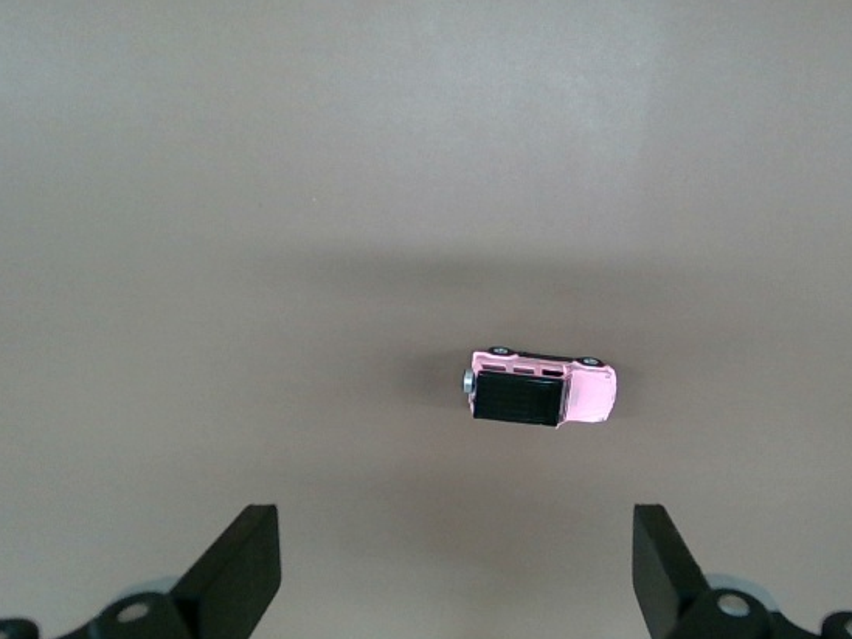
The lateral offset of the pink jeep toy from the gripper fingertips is 2.4cm right.
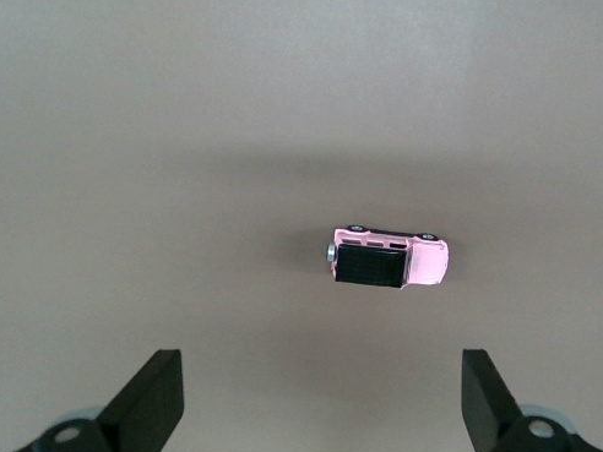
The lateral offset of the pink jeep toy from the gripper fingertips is 2.1cm right.
